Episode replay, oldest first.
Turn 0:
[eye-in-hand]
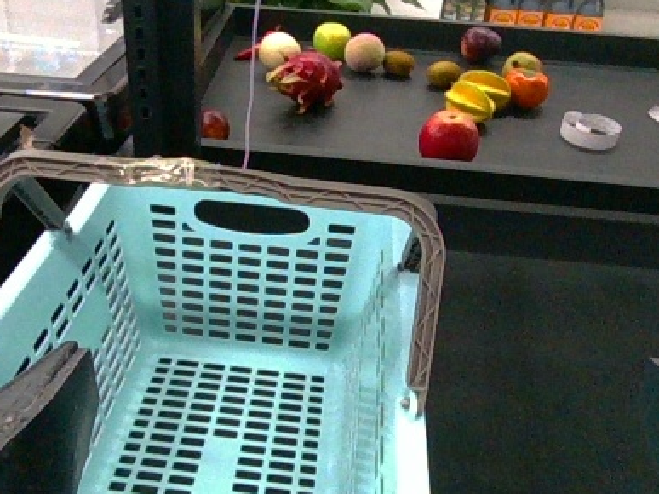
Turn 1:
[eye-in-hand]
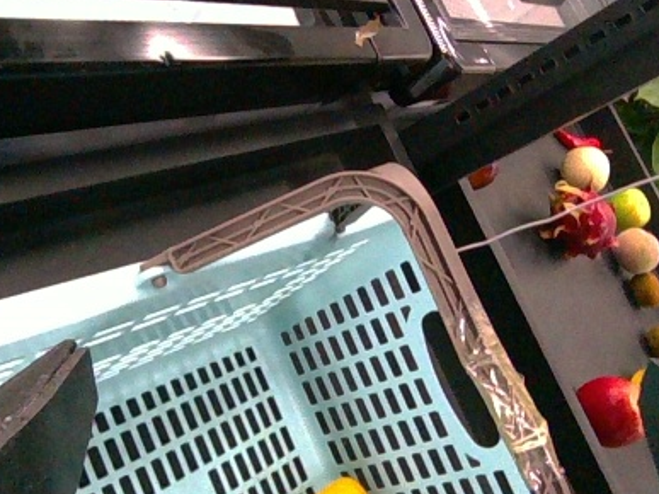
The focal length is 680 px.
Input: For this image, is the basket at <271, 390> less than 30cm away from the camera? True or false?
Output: False
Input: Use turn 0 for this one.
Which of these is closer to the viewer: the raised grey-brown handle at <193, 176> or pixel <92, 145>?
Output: The raised grey-brown handle at <193, 176>
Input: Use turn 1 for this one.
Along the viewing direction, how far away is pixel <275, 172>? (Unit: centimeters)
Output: 68.1cm
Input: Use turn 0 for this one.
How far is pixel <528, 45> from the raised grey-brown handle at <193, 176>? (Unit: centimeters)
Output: 136.9cm
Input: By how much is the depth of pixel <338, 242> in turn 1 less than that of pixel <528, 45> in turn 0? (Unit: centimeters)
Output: 112.9cm
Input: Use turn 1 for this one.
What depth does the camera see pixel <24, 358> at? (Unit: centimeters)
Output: 29.1cm
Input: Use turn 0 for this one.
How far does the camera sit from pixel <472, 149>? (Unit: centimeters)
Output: 109.9cm
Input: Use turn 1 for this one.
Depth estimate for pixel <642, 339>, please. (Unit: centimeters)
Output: 125.1cm
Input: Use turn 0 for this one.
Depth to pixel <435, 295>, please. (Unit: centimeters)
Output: 40.0cm
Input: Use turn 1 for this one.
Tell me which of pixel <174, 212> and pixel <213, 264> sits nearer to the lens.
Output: Pixel <213, 264>
